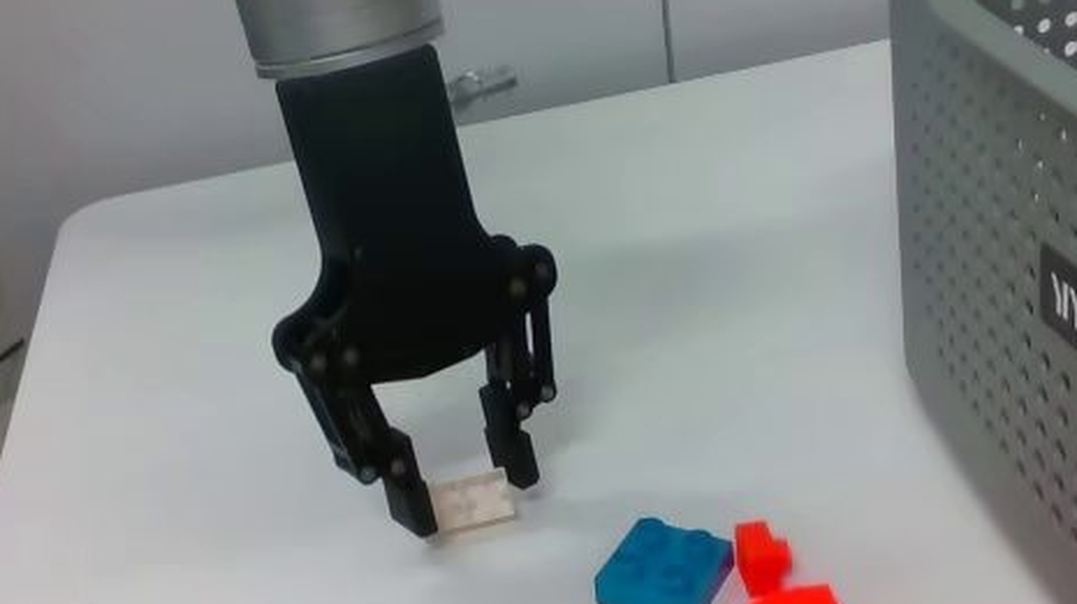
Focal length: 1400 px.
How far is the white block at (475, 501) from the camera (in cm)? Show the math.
Real span ~ 2.7 cm
Endpoints: (436, 512), (517, 491)
Span in the image = sqrt((517 - 436)**2 + (512 - 491)**2) = 84 px
Depth = focal length * real span / span in the image = 1400 * 2.7 / 84 = 45.0 cm
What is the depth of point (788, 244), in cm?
59.3
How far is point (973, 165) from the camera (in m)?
0.38
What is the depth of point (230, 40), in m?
0.76
